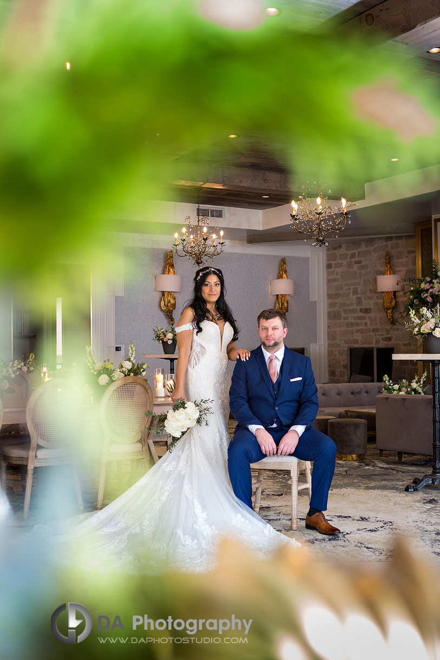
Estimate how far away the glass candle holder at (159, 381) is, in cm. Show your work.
Edge pixels: (159, 368), (159, 397)
Physical size ~ 23.6 cm
Size in the image = 397 - 368 = 29 px
Focal length ~ 610 px
Depth = focal length * physical size / size in the image = 610 * 23.6 / 29 = 496.4 cm
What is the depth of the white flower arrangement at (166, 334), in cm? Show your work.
Edge pixels: (153, 334), (176, 334)
Physical size ~ 20.8 cm
Size in the image = 176 - 153 = 23 px
Depth = focal length * physical size / size in the image = 610 * 20.8 / 23 = 551.7 cm
